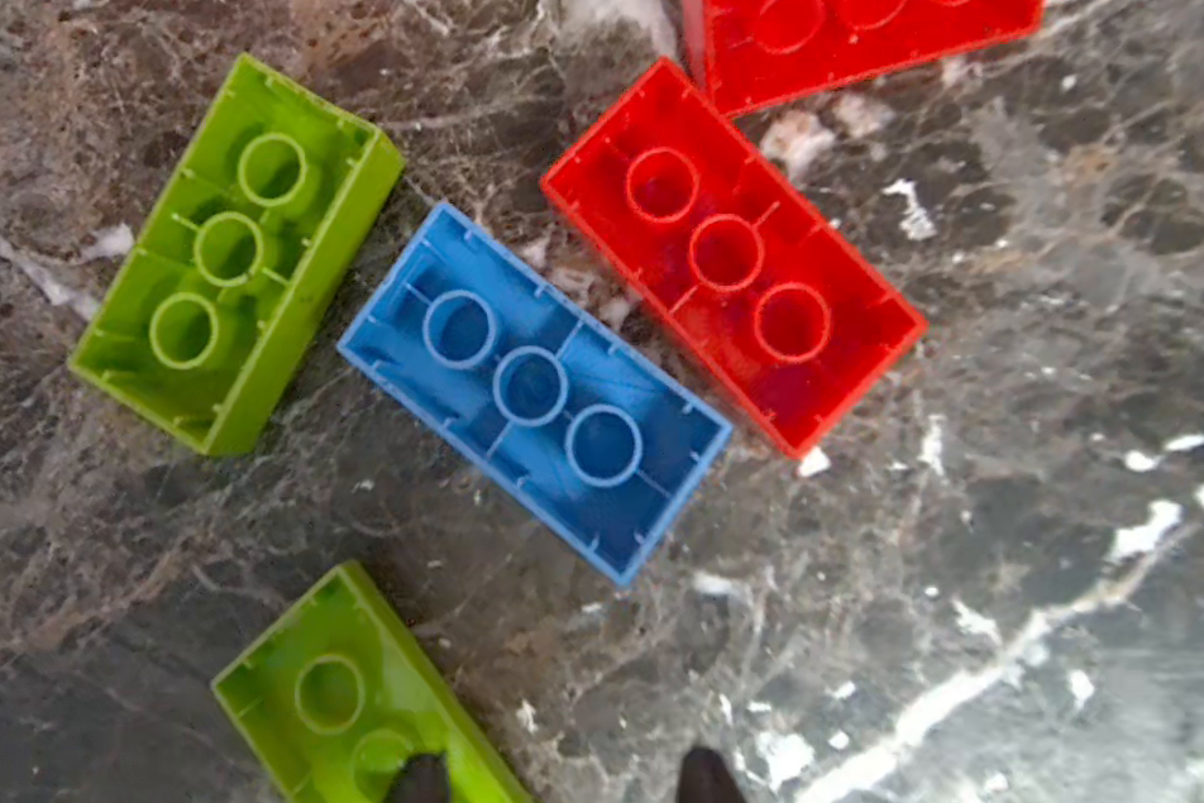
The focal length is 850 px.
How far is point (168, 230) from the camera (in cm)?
16.3
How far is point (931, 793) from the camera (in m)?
0.156
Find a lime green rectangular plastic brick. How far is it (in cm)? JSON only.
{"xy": [338, 701], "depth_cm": 15.9}
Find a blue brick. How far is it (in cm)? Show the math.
Position in the image: (573, 421)
Edge pixels: (385, 278), (680, 508)
Apparent span = sqrt((680 - 385)^2 + (508 - 278)^2) = 374 px
Real span ≈ 6.5 cm
Distance = focal length * real span / apparent span = 850 * 6.5 / 374 = 14.8 cm
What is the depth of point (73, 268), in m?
0.184
